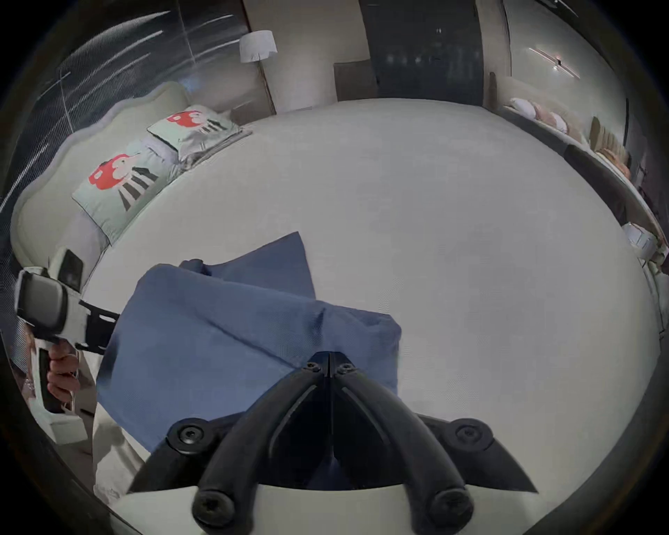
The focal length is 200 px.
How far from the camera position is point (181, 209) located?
0.33 meters

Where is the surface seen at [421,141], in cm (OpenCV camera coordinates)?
(16.9, -24.7, 30.9)

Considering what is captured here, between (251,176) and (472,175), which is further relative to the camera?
(251,176)

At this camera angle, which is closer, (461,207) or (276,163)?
(461,207)

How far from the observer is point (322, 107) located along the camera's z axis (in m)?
0.80

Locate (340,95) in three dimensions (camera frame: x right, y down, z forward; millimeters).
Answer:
(52, -1570, 1349)

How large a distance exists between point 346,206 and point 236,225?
0.457ft

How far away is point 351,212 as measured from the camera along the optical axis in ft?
0.66

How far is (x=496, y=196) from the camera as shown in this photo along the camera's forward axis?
0.18 metres

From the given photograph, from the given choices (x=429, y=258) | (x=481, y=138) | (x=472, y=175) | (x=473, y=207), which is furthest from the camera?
(x=481, y=138)

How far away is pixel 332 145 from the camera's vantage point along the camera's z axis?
347 millimetres

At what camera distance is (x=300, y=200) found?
0.23 m

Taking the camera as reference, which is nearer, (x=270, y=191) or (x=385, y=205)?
(x=385, y=205)

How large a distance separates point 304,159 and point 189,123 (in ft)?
3.07

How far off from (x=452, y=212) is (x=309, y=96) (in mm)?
2723

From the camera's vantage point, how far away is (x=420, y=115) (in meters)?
0.47

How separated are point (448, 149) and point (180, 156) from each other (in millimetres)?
972

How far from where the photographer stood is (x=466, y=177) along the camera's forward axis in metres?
0.21

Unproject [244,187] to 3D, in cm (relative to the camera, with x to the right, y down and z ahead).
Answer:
(-15.3, -13.7, 29.6)

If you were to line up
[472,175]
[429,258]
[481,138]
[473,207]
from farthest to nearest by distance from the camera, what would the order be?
[481,138] → [472,175] → [473,207] → [429,258]

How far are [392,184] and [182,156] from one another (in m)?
0.91

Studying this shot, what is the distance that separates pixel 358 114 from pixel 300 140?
0.938 feet

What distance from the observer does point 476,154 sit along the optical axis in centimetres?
26.0
